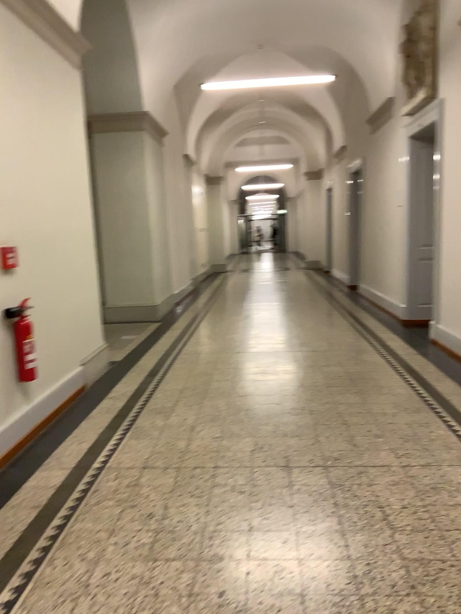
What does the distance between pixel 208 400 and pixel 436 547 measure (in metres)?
2.12

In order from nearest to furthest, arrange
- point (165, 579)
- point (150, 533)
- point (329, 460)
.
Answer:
1. point (165, 579)
2. point (150, 533)
3. point (329, 460)

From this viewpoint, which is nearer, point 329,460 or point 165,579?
point 165,579

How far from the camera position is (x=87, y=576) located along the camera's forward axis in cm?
197

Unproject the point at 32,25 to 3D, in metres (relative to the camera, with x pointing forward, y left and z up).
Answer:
(3.65, 1.42, 2.02)

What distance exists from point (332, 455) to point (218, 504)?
784mm

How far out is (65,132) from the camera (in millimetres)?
4195

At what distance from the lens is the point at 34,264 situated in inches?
139

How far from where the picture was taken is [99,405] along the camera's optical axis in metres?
3.88

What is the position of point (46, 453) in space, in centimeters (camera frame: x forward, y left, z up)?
(307, 109, -87)

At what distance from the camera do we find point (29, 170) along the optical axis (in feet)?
11.5

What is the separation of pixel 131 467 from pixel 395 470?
143cm

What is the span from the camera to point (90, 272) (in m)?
4.80

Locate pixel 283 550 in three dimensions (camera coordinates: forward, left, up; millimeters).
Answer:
(2087, -215, -983)

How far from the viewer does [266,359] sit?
16.3ft

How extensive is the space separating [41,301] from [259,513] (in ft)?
7.12

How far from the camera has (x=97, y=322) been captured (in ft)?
16.4

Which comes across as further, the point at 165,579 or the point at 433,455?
the point at 433,455

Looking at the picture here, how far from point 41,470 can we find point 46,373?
952mm

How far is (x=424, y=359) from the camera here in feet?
15.9

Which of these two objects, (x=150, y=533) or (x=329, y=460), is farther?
(x=329, y=460)

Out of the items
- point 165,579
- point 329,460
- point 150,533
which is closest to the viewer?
point 165,579

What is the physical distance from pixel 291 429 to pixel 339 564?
1342 millimetres
